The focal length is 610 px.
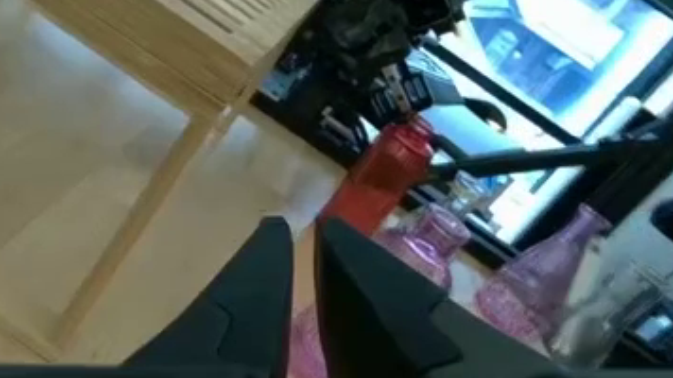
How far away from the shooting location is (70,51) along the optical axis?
533 millimetres

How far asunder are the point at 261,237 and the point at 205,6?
0.576ft

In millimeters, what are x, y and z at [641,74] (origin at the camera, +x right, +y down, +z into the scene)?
(1705, -660, 3707)

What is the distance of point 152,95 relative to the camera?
571 millimetres

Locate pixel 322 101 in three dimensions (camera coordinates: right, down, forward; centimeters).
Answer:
(-1.9, -10.8, 74.9)

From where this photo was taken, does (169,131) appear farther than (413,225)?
Yes

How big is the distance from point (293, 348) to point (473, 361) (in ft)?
1.125

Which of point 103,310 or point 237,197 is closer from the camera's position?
point 103,310

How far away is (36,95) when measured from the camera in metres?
0.439

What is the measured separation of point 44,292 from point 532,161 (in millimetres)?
610

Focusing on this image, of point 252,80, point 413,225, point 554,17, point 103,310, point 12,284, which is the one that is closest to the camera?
point 252,80

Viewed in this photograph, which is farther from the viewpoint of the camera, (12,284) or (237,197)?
(237,197)

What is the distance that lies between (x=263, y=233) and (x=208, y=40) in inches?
5.37

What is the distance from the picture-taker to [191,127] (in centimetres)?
22.7

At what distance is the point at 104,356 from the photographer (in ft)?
0.961

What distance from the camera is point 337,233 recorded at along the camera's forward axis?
0.099 meters

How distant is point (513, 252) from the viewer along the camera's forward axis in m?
0.838

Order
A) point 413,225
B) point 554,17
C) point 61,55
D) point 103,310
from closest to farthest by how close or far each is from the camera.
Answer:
point 103,310 → point 413,225 → point 61,55 → point 554,17

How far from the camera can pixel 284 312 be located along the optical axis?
0.071 meters

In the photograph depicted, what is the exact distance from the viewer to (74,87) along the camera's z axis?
1.590 ft

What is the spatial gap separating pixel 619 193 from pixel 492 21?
305.7 centimetres

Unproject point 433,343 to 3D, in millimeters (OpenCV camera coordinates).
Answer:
(10, 16, 67)

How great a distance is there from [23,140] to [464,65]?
3.549m
